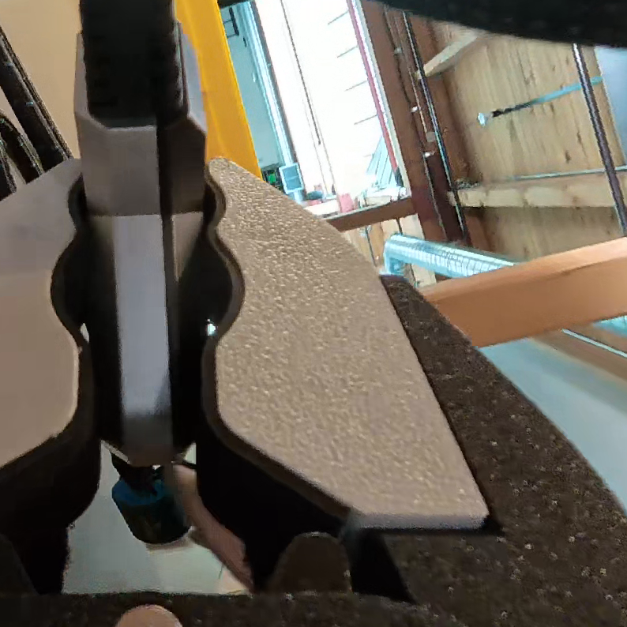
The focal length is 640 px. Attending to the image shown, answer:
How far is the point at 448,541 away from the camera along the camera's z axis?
0.231 ft

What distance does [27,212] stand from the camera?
0.318 ft

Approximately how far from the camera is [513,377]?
517.7cm

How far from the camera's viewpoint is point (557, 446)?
3.23 inches

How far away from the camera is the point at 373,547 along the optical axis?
0.070 meters
